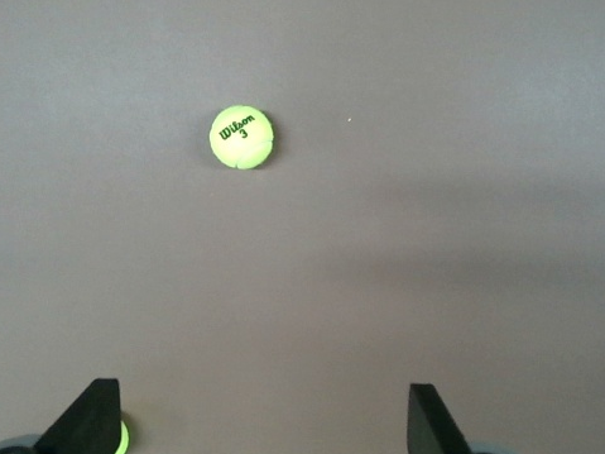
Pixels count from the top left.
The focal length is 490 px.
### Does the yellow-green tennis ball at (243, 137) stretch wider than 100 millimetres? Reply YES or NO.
NO

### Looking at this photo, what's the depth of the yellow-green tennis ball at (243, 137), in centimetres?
Approx. 50.8 centimetres

